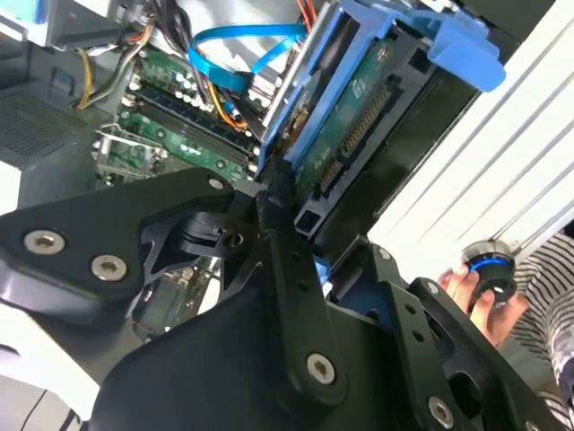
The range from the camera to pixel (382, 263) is 12 centimetres.
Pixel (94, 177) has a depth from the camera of 44 centimetres.
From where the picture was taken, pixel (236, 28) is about 25 centimetres away.
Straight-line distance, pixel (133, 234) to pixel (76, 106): 38 centimetres.
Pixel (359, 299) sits 11 centimetres from the camera.
